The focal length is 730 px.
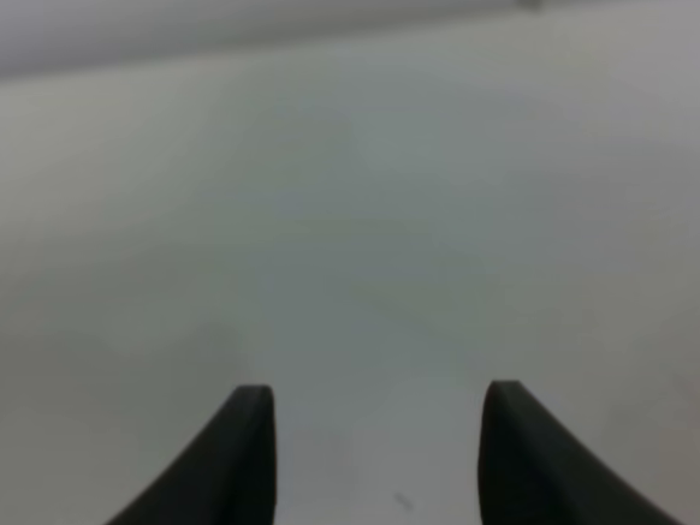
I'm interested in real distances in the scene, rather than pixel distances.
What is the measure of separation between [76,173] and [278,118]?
102mm

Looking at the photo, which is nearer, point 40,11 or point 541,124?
point 541,124

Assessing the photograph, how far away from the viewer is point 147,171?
349 mm

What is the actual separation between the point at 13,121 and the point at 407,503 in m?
0.304

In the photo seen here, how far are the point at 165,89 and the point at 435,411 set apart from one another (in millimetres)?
240

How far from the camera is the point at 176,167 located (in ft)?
1.136

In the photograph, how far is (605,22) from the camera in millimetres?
342

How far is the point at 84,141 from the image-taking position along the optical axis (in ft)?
1.226

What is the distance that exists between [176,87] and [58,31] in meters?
0.124

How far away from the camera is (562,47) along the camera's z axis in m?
0.338

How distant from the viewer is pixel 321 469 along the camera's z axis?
0.770 ft

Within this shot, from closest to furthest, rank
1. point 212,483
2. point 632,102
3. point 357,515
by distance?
point 212,483 < point 357,515 < point 632,102

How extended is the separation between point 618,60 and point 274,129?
6.25 inches

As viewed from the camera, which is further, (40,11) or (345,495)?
(40,11)

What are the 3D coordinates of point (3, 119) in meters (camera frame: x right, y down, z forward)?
(-0.189, -0.078, 0.402)

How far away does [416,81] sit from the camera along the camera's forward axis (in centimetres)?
34.6

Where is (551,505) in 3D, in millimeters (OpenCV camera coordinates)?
(24, 28, 86)

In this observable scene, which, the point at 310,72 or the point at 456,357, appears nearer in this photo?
the point at 456,357

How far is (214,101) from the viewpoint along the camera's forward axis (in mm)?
371

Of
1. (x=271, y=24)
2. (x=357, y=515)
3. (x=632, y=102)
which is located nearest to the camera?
(x=357, y=515)

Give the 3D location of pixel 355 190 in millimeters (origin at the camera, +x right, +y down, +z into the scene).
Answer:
(2, -31, 311)

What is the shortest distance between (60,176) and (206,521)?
313mm

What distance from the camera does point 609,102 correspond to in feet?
1.018
